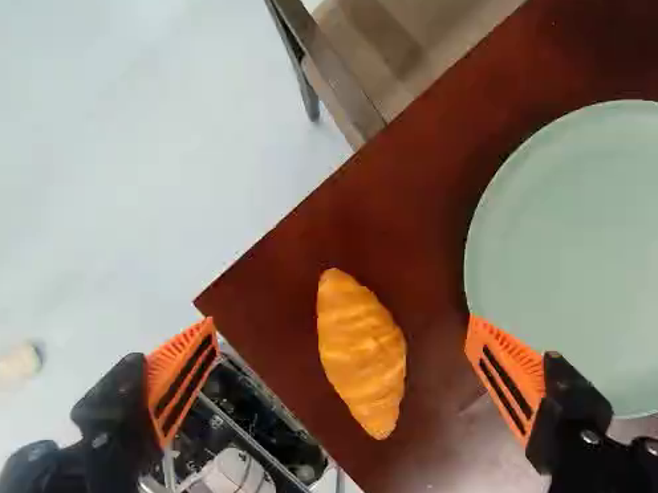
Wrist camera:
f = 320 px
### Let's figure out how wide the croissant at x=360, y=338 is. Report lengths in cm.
Roughly 6.6cm

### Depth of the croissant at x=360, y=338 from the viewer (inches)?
Roughly 9.4in

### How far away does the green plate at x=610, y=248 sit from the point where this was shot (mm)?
Roughly 261mm

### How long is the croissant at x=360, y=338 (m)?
Roughly 0.114m

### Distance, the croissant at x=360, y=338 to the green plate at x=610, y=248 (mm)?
Roughly 222mm

